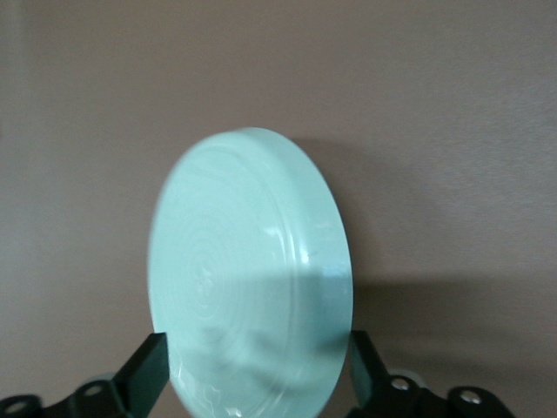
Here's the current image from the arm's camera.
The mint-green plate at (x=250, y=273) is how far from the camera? 174 mm.
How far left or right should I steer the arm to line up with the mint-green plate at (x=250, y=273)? 6 mm left.
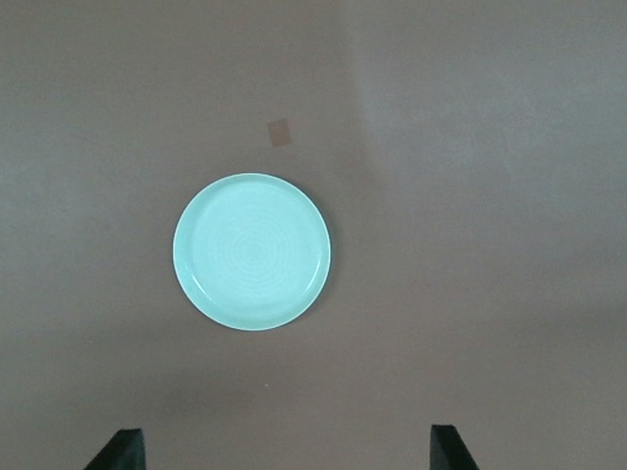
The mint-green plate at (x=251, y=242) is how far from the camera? 577 mm.
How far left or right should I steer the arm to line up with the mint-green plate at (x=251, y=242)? 73 mm left.
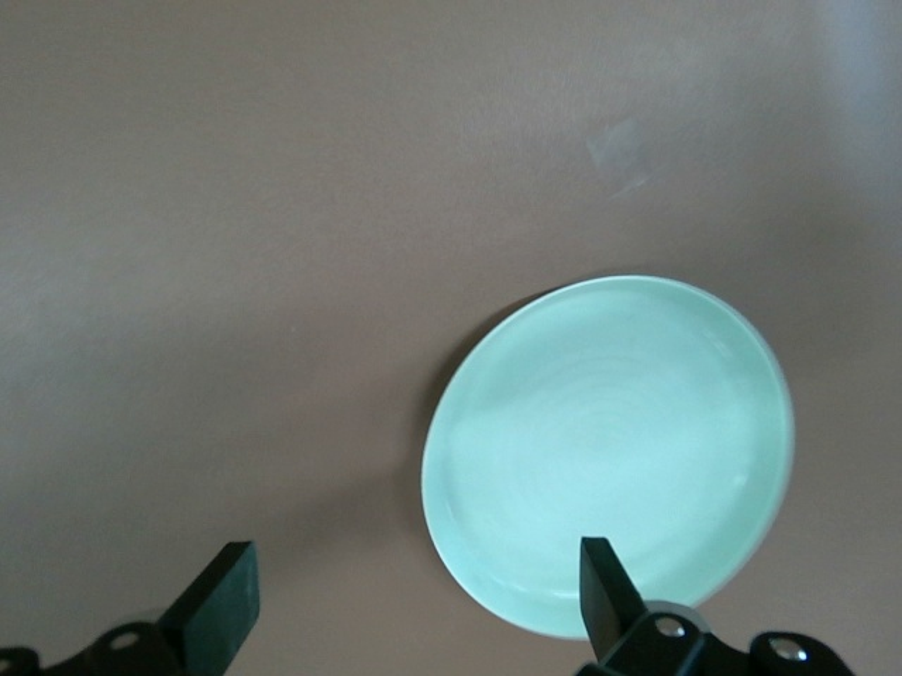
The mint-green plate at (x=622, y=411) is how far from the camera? 268 mm.
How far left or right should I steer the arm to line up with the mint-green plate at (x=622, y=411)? 92 mm right.
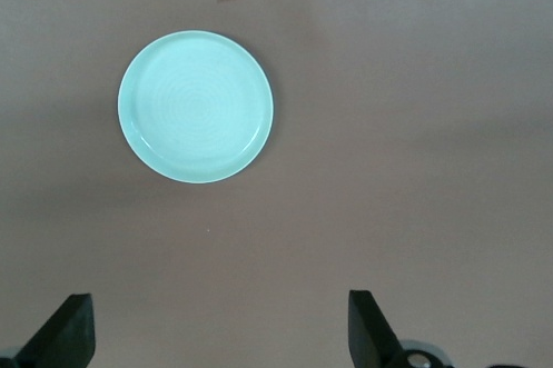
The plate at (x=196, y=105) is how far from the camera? 527 mm.
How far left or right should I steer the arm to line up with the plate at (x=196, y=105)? 56 mm left.
